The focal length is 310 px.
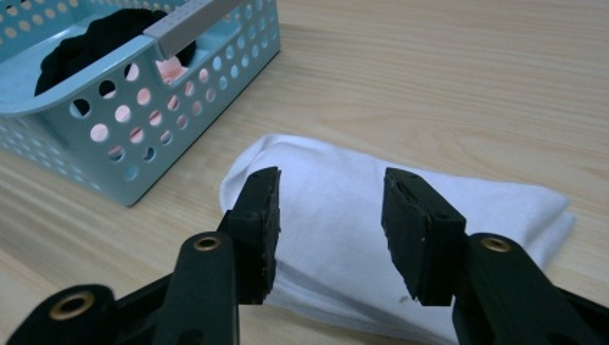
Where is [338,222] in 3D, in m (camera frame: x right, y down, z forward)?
(0.017, 0.024, 0.153)

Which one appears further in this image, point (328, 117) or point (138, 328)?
point (328, 117)

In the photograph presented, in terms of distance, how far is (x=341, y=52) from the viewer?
27.7 centimetres

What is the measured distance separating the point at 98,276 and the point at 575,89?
0.33 m

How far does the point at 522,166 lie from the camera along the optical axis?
182mm

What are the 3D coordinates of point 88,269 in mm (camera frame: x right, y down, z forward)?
(-115, 51, 165)

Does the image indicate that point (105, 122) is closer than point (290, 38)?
Yes

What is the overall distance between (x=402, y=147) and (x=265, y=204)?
14.3 cm

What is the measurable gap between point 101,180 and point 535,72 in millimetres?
303

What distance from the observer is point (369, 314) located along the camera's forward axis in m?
0.13

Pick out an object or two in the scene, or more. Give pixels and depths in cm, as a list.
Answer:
- white cloth (345,216): 15.5 cm

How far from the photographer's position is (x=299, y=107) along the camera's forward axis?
9.21 inches

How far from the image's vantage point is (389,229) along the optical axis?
0.09 metres

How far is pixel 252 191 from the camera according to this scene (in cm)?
8.7

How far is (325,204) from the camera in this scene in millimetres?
158

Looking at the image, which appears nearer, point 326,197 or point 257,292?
point 257,292

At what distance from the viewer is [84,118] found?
0.14 m

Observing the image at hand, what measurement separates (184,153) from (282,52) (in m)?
0.14
